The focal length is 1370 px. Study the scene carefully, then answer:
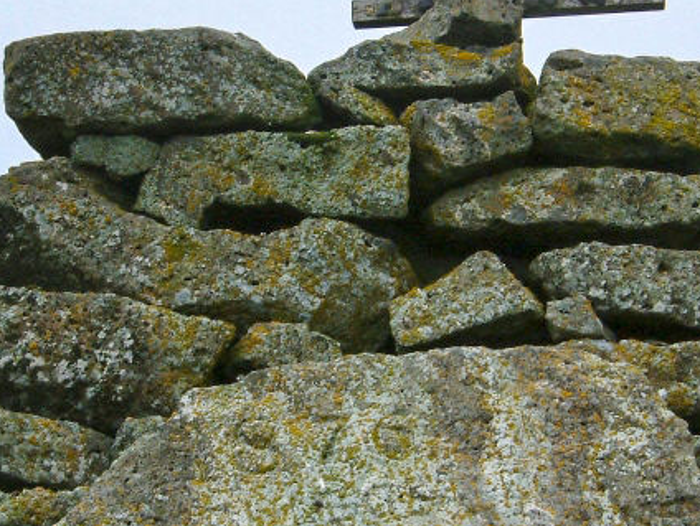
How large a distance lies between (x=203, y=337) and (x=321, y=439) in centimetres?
77

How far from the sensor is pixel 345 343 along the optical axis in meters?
4.47

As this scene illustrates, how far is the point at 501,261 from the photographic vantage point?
452cm

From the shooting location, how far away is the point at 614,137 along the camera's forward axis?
15.2 feet

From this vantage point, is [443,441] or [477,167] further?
[477,167]

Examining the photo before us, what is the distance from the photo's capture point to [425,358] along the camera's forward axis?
12.7ft

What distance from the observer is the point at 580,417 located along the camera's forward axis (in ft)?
12.1

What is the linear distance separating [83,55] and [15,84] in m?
0.25

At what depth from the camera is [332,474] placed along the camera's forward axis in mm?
3609

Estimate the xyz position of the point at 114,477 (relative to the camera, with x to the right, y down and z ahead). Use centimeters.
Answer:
(-62, 57, 366)

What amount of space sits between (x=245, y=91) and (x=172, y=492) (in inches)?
63.0

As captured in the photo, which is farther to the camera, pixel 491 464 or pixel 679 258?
pixel 679 258

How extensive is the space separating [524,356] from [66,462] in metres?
1.42

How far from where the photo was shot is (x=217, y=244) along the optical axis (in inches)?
177

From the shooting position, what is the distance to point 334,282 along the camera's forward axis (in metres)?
4.45

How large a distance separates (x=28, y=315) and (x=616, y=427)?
186 centimetres

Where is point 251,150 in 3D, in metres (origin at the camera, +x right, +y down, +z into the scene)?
(-0.33, -0.37, 4.64)

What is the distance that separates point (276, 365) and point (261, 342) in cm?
20

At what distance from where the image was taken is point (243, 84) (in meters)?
4.69

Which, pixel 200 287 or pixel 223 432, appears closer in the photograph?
pixel 223 432

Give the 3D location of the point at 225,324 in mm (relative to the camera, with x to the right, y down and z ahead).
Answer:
(-393, 195, 4369)
